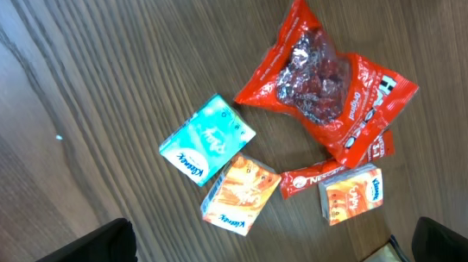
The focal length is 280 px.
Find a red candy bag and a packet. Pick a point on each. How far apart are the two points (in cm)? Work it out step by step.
Red candy bag: at (320, 85), depth ≈ 26.7 cm
Packet: at (248, 181), depth ≈ 27.6 cm
Offset across the image ≈ 11.6 cm
Depth offset = 27.6 − 26.7 = 0.9 cm
Total distance = √(offset across the image² + depth offset²) = √(11.6² + 0.9²) = 11.6 cm
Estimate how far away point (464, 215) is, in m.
0.435
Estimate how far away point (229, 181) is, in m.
0.272
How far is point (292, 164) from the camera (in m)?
0.318
